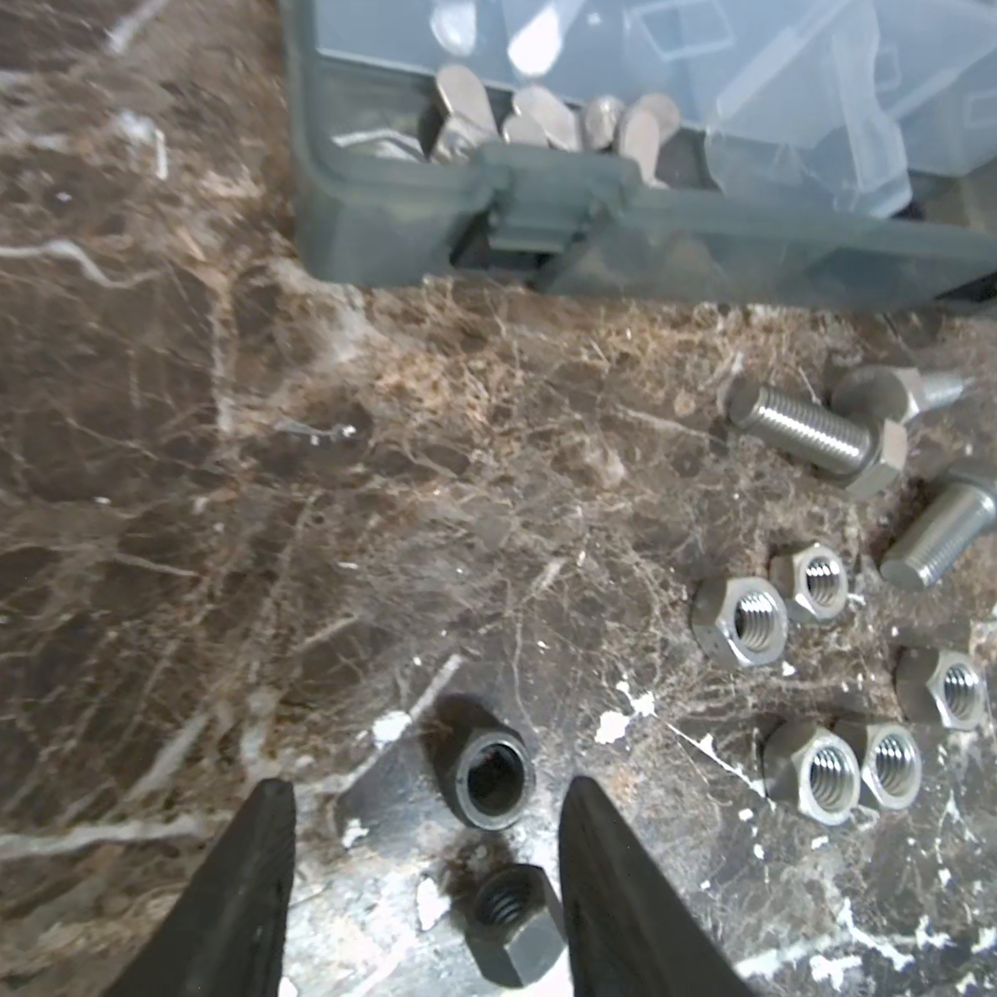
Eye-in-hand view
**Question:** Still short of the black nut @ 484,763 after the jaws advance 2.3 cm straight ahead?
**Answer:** yes

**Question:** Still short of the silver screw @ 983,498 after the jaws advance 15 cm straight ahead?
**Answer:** no

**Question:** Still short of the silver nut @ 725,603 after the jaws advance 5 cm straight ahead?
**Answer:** yes

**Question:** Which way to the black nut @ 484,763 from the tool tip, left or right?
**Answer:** right

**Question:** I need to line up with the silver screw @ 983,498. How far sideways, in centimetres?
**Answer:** right by 19 cm

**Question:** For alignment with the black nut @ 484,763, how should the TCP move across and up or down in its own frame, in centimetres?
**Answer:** right by 1 cm and down by 3 cm

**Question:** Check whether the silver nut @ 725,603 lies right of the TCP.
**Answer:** yes

